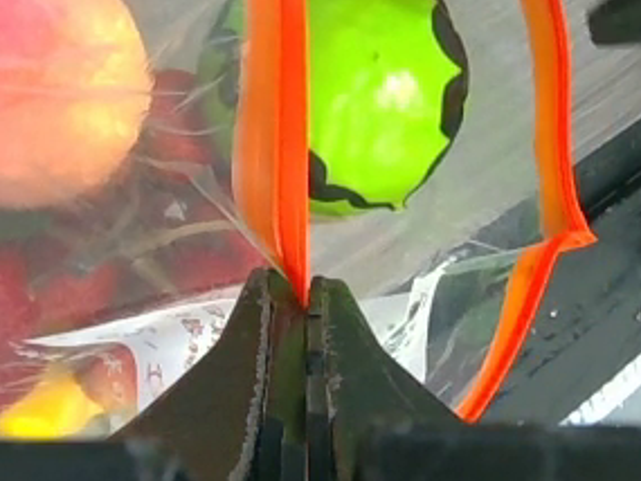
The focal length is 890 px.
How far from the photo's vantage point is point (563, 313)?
1.783ft

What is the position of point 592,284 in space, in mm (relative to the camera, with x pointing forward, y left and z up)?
(552, -169, -27)

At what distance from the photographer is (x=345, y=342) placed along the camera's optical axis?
109 millimetres

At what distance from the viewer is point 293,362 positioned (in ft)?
0.343

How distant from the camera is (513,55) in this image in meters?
0.483

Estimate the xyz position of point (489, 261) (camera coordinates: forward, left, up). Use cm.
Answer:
(50.5, -9.6, -1.2)

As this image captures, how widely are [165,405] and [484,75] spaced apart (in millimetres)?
413

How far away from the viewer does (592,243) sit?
54.6 cm

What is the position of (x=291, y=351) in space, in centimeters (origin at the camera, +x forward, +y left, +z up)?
(10.8, 0.4, -1.3)

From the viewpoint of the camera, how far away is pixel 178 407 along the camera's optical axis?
0.089 metres

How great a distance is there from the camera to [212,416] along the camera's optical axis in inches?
3.41

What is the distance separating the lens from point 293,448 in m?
0.086

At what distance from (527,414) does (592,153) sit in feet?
0.537

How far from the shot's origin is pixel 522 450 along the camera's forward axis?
0.035 meters
